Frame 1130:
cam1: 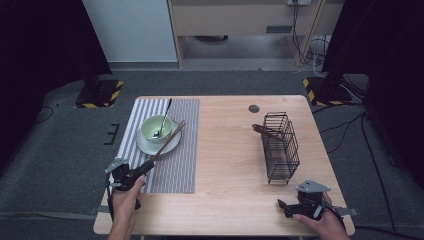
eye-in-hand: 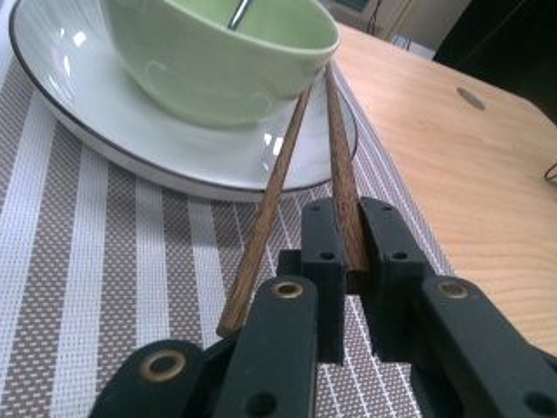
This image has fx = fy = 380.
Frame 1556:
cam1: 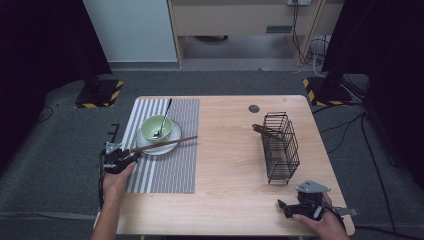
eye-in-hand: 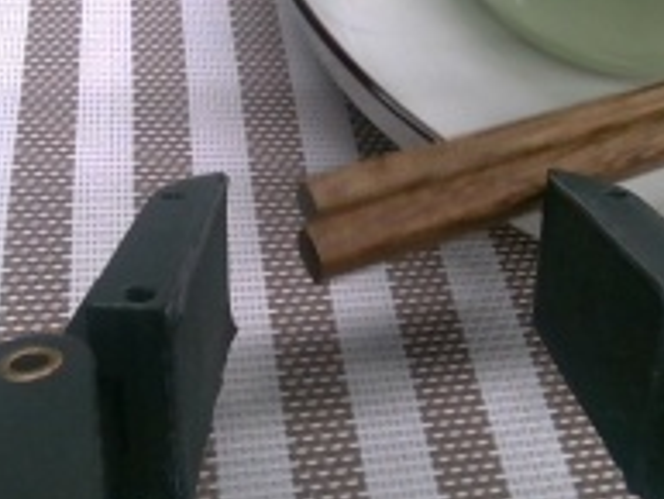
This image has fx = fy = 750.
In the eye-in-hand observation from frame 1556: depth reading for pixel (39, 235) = 0.134 m
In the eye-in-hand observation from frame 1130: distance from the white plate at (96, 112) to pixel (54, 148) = 0.026 m
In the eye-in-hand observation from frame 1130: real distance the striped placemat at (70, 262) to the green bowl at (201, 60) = 0.093 m
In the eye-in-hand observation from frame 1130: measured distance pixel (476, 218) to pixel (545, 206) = 0.139 m
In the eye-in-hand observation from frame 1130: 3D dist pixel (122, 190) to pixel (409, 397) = 0.156 m
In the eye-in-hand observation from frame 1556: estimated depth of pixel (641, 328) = 0.075 m
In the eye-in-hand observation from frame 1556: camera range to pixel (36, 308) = 0.126 m
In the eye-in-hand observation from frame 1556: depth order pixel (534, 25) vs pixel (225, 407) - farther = pixel (534, 25)
